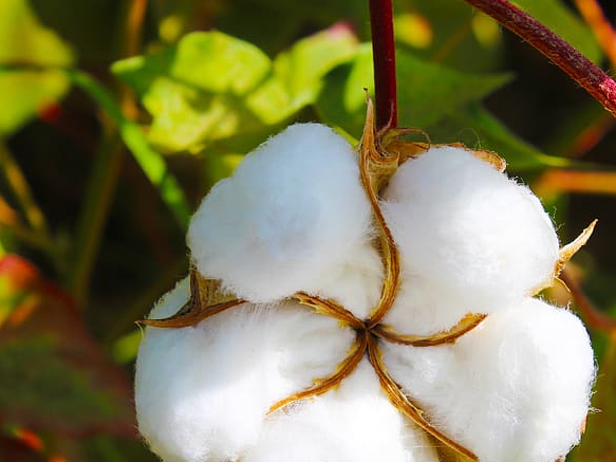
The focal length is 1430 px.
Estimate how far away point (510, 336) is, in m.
0.226
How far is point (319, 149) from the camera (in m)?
0.221
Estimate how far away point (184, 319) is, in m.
0.229
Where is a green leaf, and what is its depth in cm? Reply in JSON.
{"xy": [229, 86], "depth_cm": 27.8}
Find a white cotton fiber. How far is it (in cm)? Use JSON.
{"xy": [227, 376], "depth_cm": 22.4}
